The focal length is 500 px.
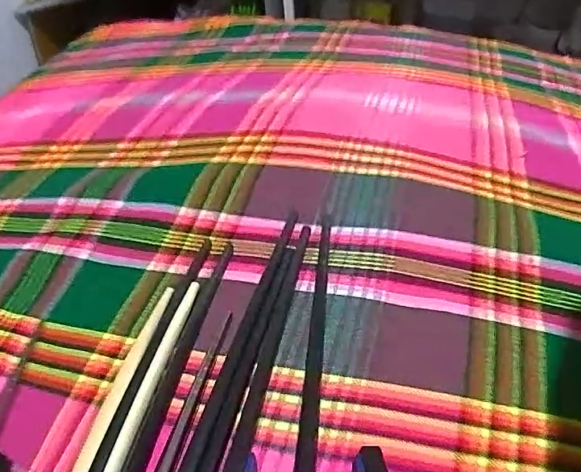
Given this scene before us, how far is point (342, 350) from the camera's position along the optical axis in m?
0.167

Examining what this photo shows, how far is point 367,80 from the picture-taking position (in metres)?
0.341

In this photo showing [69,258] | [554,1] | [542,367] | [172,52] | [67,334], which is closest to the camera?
[542,367]

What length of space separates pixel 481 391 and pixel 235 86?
0.276 m

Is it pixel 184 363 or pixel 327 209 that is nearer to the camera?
pixel 184 363

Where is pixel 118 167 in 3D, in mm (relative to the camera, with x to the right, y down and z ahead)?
(-99, -43, 277)

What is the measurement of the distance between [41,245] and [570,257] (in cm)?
25.1

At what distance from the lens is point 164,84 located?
0.375m

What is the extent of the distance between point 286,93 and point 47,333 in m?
0.219

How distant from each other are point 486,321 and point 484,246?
42 millimetres

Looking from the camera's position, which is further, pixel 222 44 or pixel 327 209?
pixel 222 44

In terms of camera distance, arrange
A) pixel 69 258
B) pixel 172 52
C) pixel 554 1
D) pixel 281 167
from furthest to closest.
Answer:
pixel 554 1, pixel 172 52, pixel 281 167, pixel 69 258

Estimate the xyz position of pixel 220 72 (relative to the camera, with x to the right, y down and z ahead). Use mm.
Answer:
(-56, -134, 385)

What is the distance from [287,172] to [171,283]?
0.085 meters

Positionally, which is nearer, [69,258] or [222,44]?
[69,258]

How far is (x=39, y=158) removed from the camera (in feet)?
1.006

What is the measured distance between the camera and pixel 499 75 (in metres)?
0.369

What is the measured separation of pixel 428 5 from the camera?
1.292 meters

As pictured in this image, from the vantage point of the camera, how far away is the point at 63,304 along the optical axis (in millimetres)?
198

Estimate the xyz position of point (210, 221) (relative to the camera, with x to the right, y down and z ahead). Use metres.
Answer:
(-0.037, -0.007, 0.229)

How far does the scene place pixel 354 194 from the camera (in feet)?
0.764

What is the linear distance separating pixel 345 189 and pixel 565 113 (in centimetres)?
20.5

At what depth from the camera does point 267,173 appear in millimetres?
251
